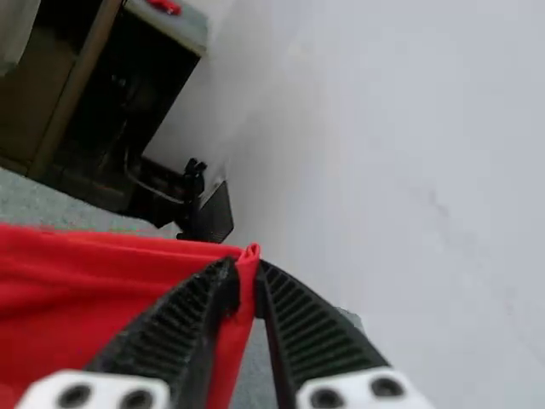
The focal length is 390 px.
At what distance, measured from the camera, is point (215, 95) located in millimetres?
1487

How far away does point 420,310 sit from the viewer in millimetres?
577

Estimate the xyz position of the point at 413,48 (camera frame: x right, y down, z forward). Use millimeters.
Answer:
(276, -288, 735)

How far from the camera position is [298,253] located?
0.853 m

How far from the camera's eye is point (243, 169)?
1201 mm

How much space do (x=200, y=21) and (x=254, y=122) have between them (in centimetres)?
52.6

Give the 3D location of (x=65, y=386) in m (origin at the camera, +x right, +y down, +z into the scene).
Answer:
(-0.037, 0.034, 0.072)

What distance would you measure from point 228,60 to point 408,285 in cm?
118.1

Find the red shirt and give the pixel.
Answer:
(94, 299)

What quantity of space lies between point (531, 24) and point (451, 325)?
0.444m

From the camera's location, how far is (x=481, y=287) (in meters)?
0.514

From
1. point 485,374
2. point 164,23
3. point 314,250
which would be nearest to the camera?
point 485,374

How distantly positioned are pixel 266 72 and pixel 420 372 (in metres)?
0.986

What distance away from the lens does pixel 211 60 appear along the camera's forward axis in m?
1.555

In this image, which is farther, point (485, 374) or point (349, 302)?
point (349, 302)

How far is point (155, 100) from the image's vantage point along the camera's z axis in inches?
61.33

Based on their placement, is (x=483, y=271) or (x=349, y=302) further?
(x=349, y=302)

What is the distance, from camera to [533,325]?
45.3 centimetres
